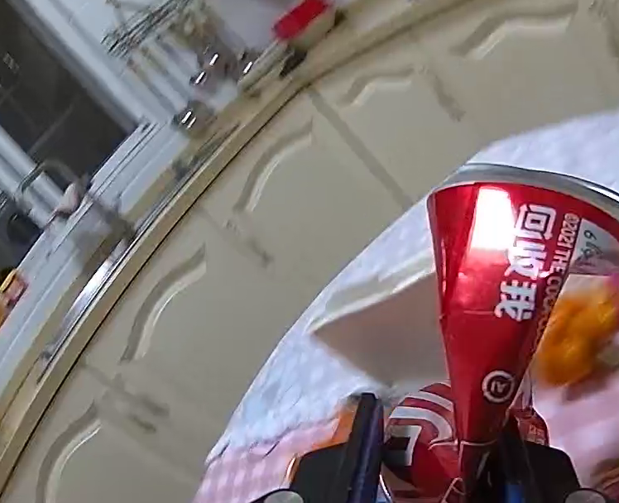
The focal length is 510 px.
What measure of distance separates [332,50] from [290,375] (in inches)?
36.97

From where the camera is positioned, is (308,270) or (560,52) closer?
(560,52)

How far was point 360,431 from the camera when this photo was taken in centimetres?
10.0

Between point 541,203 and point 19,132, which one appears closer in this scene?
point 541,203

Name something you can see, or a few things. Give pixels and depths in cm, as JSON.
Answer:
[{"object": "squashed red cola can", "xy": [490, 300], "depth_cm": 8.5}]

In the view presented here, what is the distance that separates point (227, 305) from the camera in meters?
1.173

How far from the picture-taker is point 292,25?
1.696m

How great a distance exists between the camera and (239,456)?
38.6 centimetres

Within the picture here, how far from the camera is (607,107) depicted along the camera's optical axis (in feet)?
2.514

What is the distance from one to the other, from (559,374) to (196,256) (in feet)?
3.330

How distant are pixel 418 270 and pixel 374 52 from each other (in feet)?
3.121

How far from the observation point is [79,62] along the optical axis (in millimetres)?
1577

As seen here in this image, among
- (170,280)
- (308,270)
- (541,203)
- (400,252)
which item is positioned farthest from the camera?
(308,270)

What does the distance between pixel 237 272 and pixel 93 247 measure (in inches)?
25.70

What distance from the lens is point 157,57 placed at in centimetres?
167.0

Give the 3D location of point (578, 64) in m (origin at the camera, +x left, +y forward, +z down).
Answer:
(-0.440, 0.745, -0.332)

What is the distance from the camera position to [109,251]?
5.076ft

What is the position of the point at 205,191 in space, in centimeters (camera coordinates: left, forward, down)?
(24.4, 116.7, -13.8)
